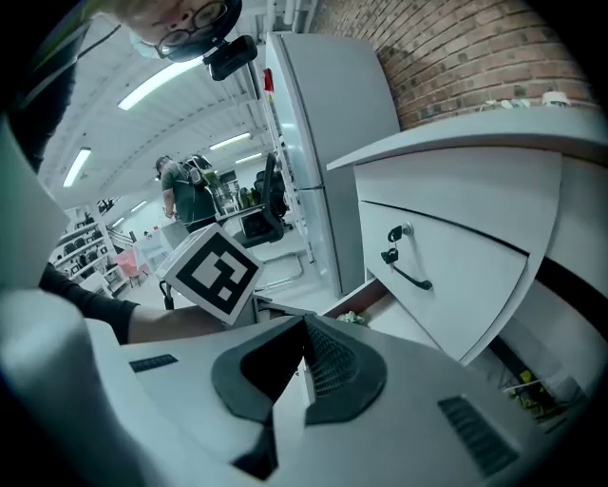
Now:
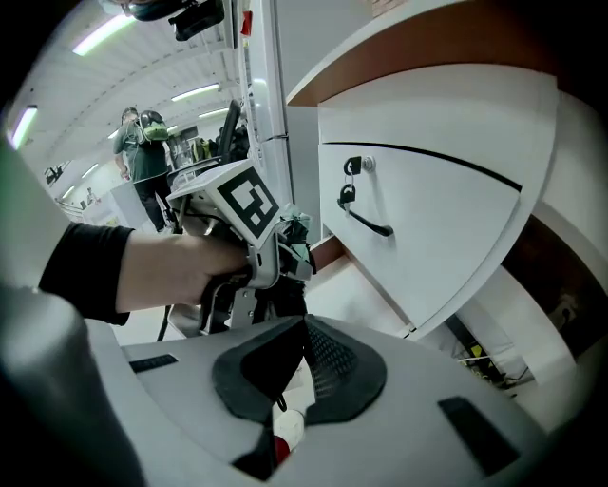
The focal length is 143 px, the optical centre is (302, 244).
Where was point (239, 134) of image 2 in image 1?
[275, 178]
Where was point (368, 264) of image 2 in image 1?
[412, 310]
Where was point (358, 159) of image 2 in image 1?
[399, 228]
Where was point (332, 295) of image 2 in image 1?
hidden
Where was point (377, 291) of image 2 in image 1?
[423, 330]
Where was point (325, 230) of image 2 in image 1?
[368, 273]
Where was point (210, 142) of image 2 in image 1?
[252, 190]
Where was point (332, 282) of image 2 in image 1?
[377, 323]
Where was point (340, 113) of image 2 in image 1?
[376, 178]
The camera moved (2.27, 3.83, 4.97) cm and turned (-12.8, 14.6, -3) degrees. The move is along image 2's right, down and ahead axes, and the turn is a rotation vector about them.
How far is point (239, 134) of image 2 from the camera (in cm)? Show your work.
Match in image 1: (275, 178)
Lens distortion: too large to triangulate
Depth by eye ≈ 180.5 cm
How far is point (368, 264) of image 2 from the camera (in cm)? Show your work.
Match in image 1: (412, 310)
Lens distortion: too large to triangulate
Depth by eye ≈ 22.1 cm
